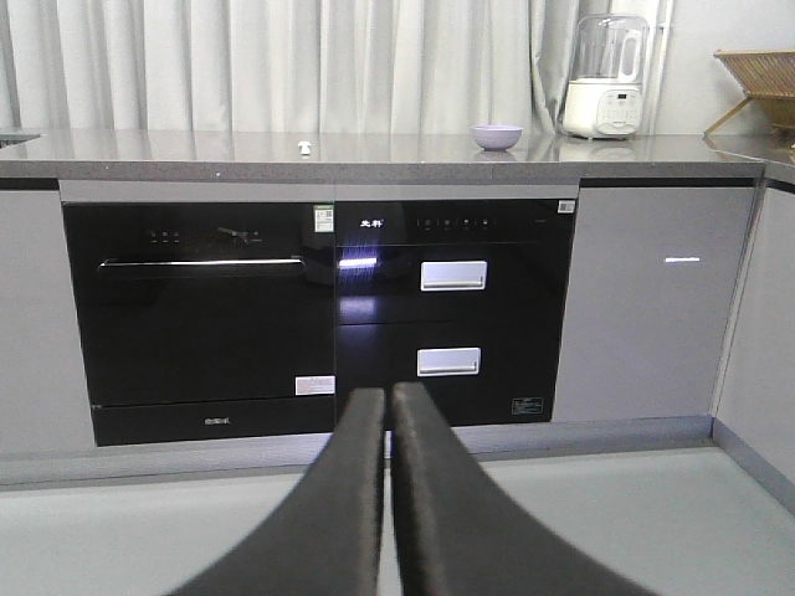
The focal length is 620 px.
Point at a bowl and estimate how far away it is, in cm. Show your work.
Position in the image: (495, 137)
Endpoints: (473, 137), (519, 137)
Apparent size = 519 − 473 = 46 px
Physical size ≈ 11.5 cm
Depth = focal length × physical size / apparent size = 620 × 11.5 / 46 = 155.0 cm
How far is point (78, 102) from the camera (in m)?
1.88
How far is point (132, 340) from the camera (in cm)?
144.1
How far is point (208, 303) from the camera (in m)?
1.44
